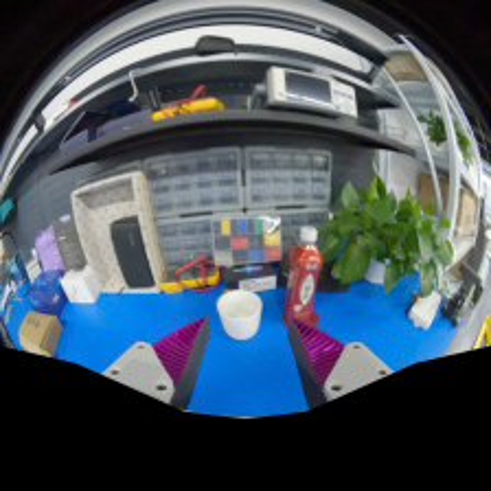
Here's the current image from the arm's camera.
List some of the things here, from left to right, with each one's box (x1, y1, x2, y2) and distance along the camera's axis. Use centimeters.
- black rectangular case: [112, 217, 156, 287]; 43.5 cm
- yellow multimeter: [151, 99, 224, 121]; 34.2 cm
- color checker chart: [213, 217, 283, 267]; 54.0 cm
- white cup: [217, 289, 263, 340]; 41.9 cm
- red ketchup bottle: [283, 226, 322, 327]; 33.2 cm

